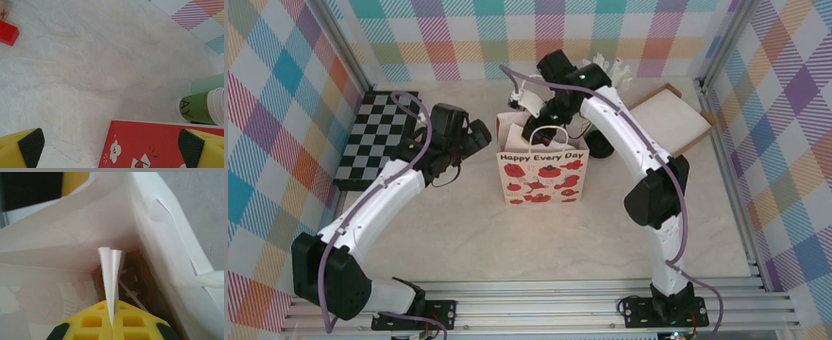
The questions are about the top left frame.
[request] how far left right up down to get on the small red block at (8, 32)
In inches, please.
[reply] left: 7.1 inches, up: 1.9 inches
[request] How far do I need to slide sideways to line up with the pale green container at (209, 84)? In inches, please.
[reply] right: 11.2 inches
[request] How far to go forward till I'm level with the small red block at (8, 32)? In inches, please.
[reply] 7.4 inches
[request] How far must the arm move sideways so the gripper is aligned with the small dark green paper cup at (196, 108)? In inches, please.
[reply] right: 8.2 inches
